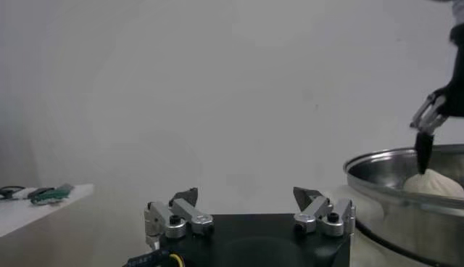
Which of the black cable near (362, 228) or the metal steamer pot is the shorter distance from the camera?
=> the metal steamer pot
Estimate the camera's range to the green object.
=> roughly 452 mm
